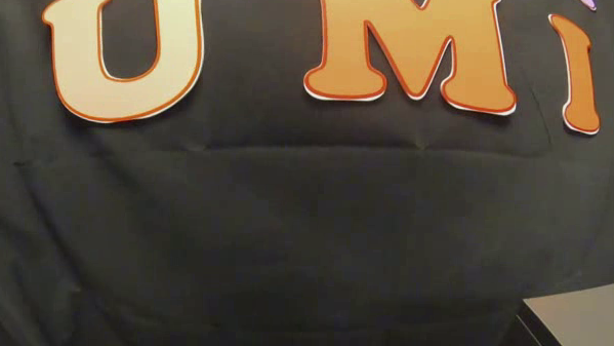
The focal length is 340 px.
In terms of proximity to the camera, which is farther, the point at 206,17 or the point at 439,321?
the point at 439,321

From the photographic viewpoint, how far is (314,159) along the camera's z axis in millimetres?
527

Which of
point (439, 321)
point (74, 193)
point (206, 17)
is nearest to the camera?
point (206, 17)

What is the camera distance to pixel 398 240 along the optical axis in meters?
0.561

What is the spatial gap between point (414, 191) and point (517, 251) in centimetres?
29.0

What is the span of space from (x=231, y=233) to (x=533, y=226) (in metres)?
0.601

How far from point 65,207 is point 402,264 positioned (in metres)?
0.658

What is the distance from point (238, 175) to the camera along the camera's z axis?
0.526 metres

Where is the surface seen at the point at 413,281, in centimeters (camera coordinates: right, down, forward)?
(20.8, 22.1, 58.1)

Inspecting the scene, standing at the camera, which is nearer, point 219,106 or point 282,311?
point 219,106

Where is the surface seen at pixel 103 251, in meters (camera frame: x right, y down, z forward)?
(-0.396, 0.162, 0.552)

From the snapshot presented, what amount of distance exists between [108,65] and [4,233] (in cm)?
46.2

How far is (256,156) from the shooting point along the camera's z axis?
20.52 inches

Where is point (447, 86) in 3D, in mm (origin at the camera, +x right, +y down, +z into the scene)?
(235, -172, 510)

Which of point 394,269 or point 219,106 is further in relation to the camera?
point 394,269

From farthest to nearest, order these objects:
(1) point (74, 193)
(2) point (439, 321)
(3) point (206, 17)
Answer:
(2) point (439, 321) → (1) point (74, 193) → (3) point (206, 17)

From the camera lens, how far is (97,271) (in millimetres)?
562

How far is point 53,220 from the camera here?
0.536m

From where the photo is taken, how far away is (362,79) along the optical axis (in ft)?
1.642

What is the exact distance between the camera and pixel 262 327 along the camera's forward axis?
0.592 m

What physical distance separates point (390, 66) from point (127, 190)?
498mm

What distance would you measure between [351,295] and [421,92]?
42.4cm

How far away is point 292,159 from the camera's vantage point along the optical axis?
1.721ft
